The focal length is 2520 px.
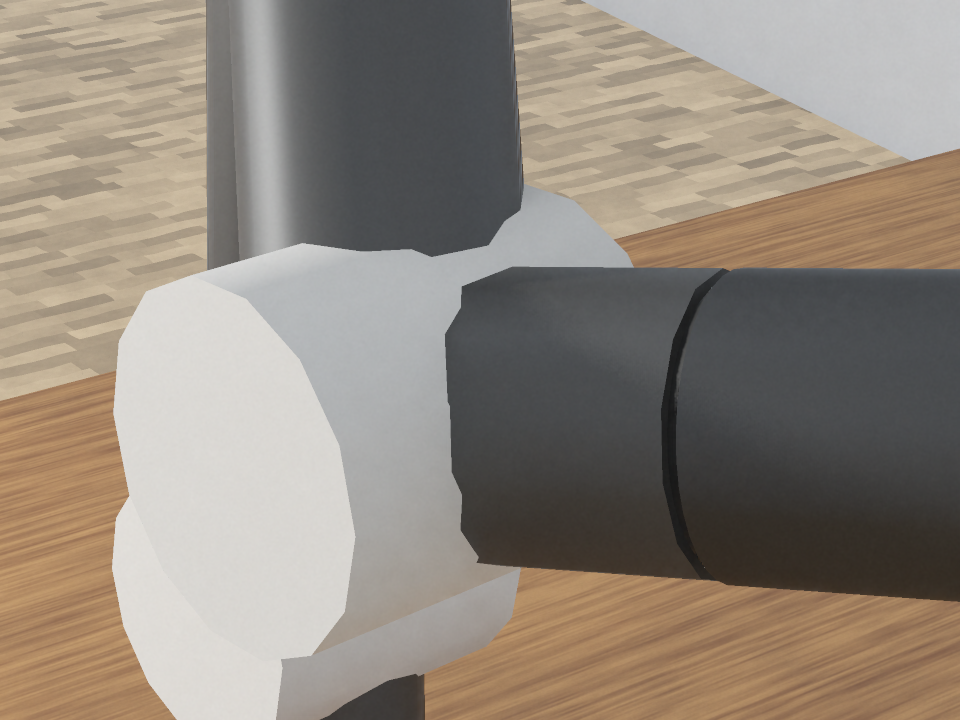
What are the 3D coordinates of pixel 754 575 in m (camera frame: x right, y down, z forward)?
(0.048, 0.038, 0.442)

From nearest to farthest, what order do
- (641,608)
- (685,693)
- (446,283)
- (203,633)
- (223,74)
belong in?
(446,283) → (223,74) → (203,633) → (685,693) → (641,608)

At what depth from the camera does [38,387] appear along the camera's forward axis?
291.1cm

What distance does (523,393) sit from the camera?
447mm

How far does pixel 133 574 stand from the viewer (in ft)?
2.20

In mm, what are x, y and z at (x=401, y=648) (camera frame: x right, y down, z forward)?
(-20, 75, 657)

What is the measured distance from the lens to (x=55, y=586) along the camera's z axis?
3.183 ft

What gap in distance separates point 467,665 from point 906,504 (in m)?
0.51

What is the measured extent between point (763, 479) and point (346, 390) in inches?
2.95

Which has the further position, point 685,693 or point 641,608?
point 641,608

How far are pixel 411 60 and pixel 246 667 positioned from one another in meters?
0.21

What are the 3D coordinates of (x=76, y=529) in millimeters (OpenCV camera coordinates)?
(-163, 68, 1016)

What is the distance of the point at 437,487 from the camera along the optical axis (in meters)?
0.45

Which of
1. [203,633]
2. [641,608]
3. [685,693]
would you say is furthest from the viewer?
[641,608]

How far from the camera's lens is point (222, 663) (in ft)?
2.12

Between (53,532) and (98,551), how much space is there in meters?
0.03

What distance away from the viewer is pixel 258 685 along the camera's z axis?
2.090ft

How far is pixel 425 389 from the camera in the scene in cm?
45.2

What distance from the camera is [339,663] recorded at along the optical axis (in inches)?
25.26

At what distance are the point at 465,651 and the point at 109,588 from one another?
313 mm

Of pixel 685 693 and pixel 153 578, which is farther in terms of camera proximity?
pixel 685 693

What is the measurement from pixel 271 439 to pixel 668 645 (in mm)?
493

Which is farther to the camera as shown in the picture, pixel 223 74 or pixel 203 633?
pixel 203 633
